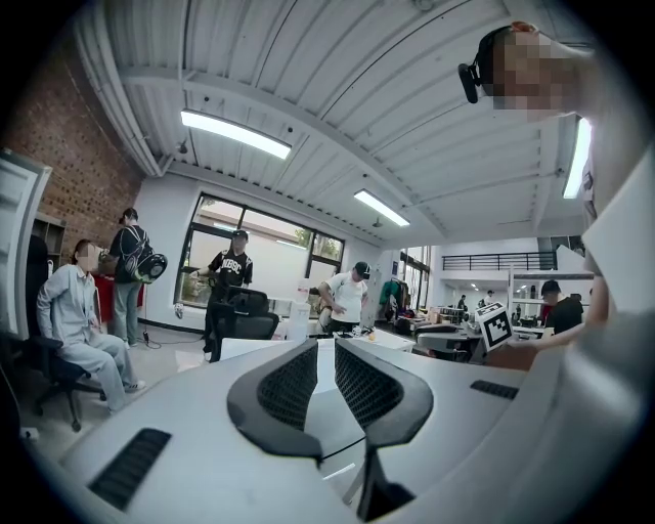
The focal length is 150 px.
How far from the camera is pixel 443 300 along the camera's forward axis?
183.67 inches

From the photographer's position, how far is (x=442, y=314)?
5.171 meters

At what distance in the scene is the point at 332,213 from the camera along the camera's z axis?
3.521 m

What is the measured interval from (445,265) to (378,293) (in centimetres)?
273.6

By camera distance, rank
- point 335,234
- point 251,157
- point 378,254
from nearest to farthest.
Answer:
point 251,157, point 335,234, point 378,254

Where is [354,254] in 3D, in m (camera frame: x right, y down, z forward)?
(0.734, -0.272, 4.197)

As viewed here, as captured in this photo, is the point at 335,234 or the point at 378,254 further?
the point at 378,254

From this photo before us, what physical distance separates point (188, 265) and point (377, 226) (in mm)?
3718

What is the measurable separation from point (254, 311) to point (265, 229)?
2.599m

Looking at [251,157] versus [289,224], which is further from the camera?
[289,224]

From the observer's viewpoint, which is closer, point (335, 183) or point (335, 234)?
point (335, 183)

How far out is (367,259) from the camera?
4.444m

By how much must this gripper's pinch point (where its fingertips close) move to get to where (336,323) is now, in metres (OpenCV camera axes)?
(0.093, 0.676, 1.700)

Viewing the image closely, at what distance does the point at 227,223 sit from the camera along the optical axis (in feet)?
9.084

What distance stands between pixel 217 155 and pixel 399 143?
2.628 metres

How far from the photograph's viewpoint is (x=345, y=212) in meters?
3.357

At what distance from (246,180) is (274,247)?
150.0cm

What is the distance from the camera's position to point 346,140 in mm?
1444

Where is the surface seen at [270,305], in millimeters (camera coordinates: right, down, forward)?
(-1283, 929, 3290)

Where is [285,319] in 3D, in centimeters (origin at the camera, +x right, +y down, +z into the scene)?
(-91.6, 119.2, 313.6)

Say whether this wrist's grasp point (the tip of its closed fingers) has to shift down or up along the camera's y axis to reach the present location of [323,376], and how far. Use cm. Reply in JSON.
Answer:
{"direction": "down", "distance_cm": 26.1}

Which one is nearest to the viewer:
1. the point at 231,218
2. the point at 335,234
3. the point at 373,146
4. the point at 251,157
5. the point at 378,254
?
the point at 373,146

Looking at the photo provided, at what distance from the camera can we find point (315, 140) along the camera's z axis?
1.580m

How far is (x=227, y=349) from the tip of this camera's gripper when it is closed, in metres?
0.459

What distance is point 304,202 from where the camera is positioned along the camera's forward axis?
3170 mm

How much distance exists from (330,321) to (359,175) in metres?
2.119

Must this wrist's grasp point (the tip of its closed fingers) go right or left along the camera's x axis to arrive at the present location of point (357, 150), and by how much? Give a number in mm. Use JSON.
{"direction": "right", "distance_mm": 334}
